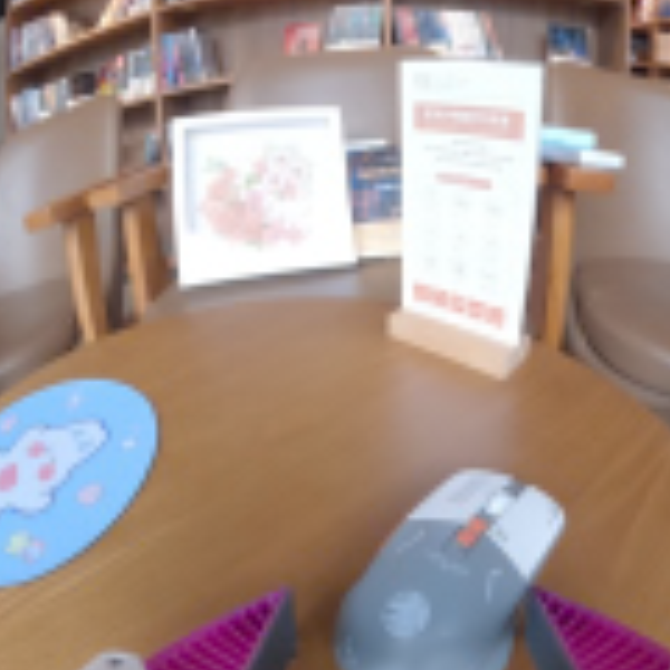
how far behind the mouse located at (443, 594), depth-wise, is the standing sign located at (466, 214)?
A. 17 centimetres B. 6 centimetres C. 8 centimetres D. 12 centimetres
A
Quick sanity check: the wooden table located at (293, 432) more than 60 centimetres out from the camera?
A. Yes B. No
B
The spot at (254, 661) vs the spot at (555, 410): is the first one nearer the camera?
A. Yes B. No
A
Quick one: depth of the spot at (388, 69)?
A. 148 centimetres B. 88 centimetres
B
From where this photo was taken, how far away is the spot at (639, 572)?
A. 10 centimetres B. 6 centimetres C. 32 centimetres D. 18 centimetres
D
Give me the depth of the spot at (298, 209).
A. 79 centimetres B. 144 centimetres
A
What distance separates the spot at (460, 170) from the camera?
A. 8 centimetres B. 15 centimetres C. 31 centimetres D. 4 centimetres
C
Guess how far the spot at (136, 371) is from the lens.
A. 38 centimetres B. 22 centimetres C. 65 centimetres D. 110 centimetres
A
